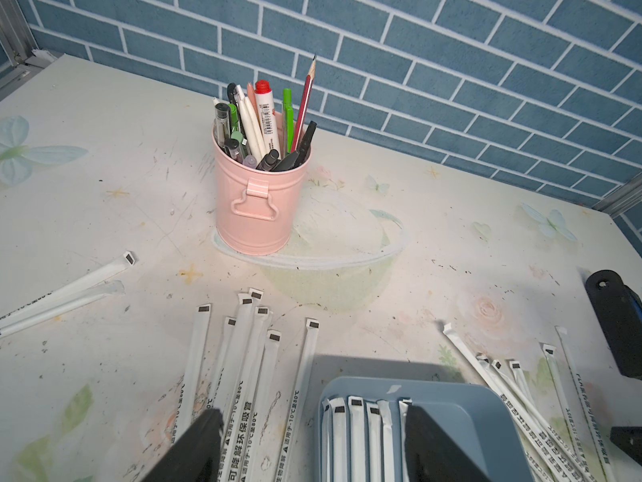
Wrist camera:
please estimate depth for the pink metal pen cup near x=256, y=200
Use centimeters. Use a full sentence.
The picture puts the pink metal pen cup near x=256, y=200 at a depth of 25 cm.
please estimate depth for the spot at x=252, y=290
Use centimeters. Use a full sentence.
The picture puts the spot at x=252, y=290 at a depth of 29 cm.
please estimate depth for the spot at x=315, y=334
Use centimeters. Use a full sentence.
The picture puts the spot at x=315, y=334 at a depth of 28 cm.
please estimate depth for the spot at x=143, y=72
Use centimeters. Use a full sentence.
The picture puts the spot at x=143, y=72 at a depth of 47 cm.
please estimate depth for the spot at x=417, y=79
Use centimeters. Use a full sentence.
The picture puts the spot at x=417, y=79 at a depth of 49 cm.
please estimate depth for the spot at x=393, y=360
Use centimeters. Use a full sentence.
The picture puts the spot at x=393, y=360 at a depth of 29 cm.
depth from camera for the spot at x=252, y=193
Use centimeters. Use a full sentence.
The spot at x=252, y=193 appears at a camera distance of 24 cm.
